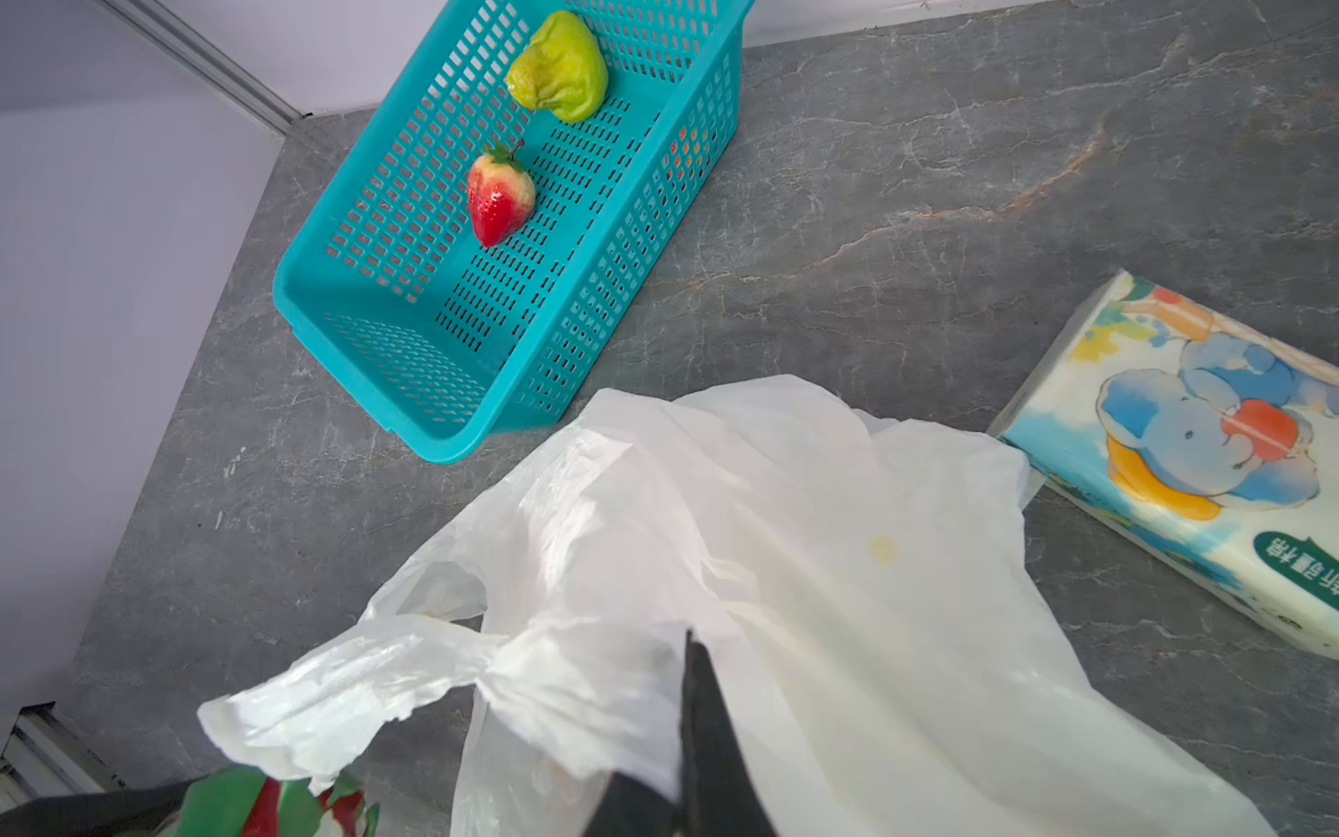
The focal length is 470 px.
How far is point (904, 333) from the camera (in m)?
0.297
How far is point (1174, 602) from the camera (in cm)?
22.4
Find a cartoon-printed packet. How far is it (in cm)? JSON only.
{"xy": [1174, 420], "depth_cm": 19.2}
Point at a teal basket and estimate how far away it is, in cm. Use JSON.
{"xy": [462, 335], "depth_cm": 42.7}
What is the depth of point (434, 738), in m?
0.338
